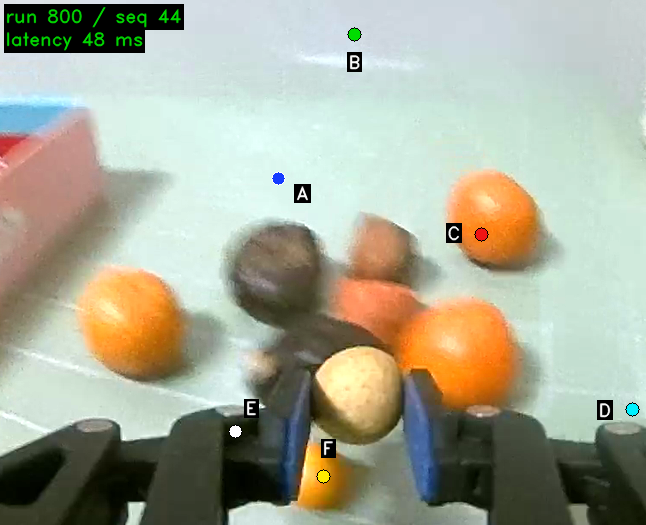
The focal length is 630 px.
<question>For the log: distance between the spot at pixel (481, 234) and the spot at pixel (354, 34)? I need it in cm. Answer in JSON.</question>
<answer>{"answer_cm": 27.7}</answer>
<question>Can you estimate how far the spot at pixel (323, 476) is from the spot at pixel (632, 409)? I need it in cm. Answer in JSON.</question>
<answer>{"answer_cm": 11.0}</answer>
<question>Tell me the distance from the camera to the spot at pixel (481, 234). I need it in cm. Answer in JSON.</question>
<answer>{"answer_cm": 25.9}</answer>
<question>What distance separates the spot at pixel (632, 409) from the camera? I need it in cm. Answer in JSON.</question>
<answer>{"answer_cm": 19.9}</answer>
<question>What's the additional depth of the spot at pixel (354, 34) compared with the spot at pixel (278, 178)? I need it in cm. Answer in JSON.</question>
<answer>{"answer_cm": 11.3}</answer>
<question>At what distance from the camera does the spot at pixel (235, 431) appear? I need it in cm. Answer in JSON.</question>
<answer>{"answer_cm": 10.0}</answer>
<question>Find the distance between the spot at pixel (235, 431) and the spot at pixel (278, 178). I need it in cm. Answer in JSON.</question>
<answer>{"answer_cm": 27.4}</answer>
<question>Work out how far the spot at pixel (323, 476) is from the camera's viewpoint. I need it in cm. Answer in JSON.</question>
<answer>{"answer_cm": 17.5}</answer>
